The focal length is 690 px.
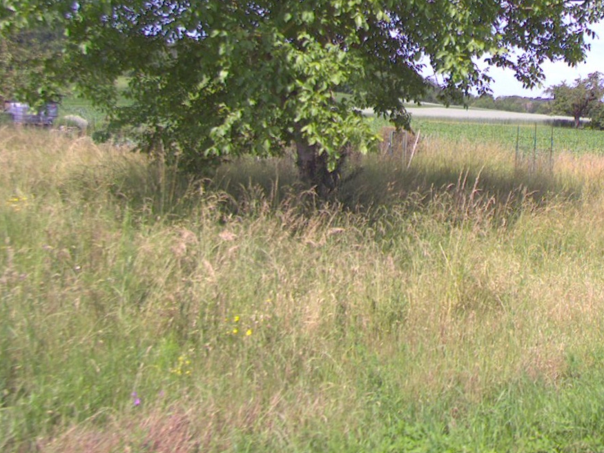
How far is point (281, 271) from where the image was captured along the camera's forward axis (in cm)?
690

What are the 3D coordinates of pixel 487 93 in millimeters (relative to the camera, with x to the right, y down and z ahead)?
(3527, -2414, 12520)

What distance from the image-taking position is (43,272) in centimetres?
637

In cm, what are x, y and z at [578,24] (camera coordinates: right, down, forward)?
(429, -301, 996)

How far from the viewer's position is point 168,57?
12282mm

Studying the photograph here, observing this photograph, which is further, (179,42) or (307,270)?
(179,42)

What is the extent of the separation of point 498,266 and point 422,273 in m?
1.25

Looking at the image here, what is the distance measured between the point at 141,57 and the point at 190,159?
187 centimetres

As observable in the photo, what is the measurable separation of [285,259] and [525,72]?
18.8ft

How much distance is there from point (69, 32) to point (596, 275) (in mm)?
7346

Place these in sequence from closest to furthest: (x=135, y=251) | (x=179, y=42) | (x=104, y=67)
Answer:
(x=135, y=251), (x=104, y=67), (x=179, y=42)

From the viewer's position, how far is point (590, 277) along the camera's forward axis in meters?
7.25

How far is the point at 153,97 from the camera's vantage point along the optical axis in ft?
40.4

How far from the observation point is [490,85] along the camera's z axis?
1285 cm

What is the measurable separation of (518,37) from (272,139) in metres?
4.53

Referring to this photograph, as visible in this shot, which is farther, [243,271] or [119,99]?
[119,99]

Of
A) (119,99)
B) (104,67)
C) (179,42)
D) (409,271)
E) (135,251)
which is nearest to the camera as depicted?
(135,251)

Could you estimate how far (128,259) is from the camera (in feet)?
20.3

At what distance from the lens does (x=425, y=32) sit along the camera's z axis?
7634mm

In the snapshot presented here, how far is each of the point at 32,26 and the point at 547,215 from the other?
6398mm

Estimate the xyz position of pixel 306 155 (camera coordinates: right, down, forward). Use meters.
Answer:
(0.11, -1.14, 11.54)

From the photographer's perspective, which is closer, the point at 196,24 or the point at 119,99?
the point at 196,24

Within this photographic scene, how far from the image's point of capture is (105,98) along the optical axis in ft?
43.2
